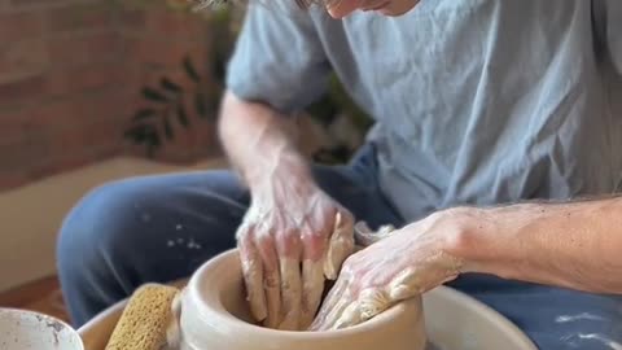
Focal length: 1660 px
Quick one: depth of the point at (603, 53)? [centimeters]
I'd say 191.8 cm.

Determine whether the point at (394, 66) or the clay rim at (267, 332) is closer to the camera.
The clay rim at (267, 332) is closer.

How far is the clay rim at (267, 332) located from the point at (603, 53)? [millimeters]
524 mm or so.

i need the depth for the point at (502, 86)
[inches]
Depth: 76.9 in.

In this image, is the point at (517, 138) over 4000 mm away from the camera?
no

